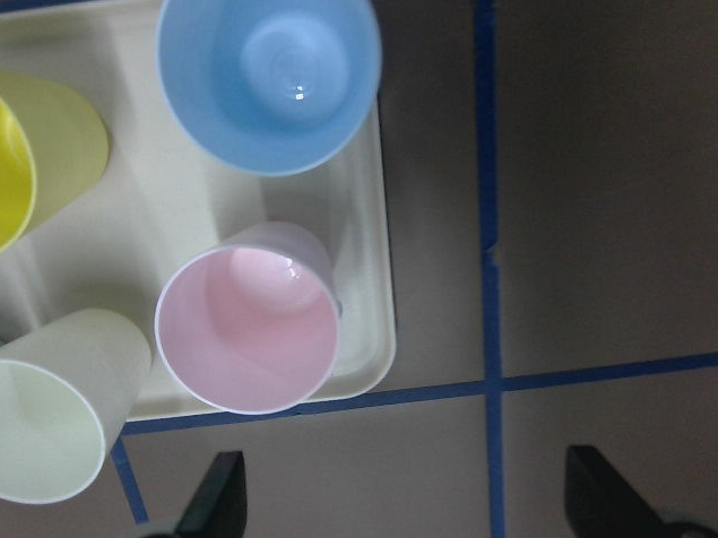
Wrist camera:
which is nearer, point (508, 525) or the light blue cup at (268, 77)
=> The light blue cup at (268, 77)
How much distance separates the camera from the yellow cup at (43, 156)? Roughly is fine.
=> 20 centimetres
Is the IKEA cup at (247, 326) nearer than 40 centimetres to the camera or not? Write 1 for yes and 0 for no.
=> 1
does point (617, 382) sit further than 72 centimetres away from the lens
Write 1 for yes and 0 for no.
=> 0
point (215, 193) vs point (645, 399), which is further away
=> Point (645, 399)
